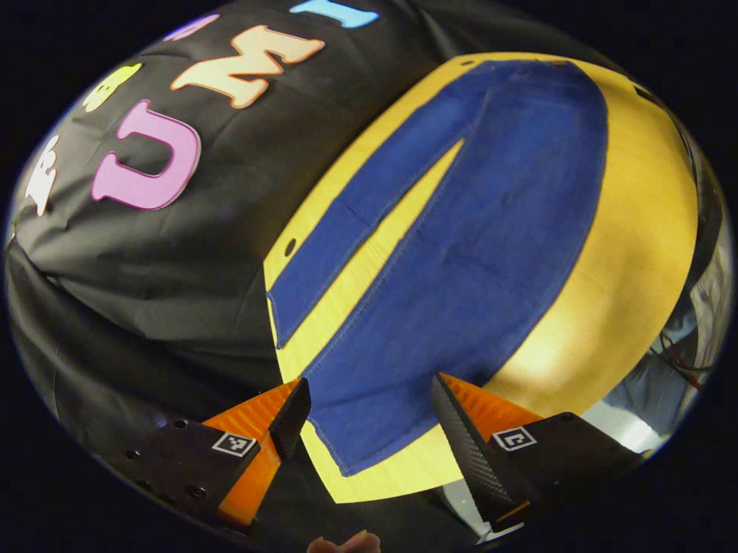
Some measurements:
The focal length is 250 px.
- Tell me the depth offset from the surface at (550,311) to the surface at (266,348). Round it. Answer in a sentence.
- The surface at (266,348) is 69 centimetres farther back.
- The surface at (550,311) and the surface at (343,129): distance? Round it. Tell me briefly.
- roughly 69 centimetres
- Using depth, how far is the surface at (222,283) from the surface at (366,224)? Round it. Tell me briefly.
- Just about 57 centimetres.
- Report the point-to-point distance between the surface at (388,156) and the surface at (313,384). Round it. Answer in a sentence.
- It comes to 50 centimetres.
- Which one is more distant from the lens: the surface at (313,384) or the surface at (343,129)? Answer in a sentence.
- It's the surface at (343,129).
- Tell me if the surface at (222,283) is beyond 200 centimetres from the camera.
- No.
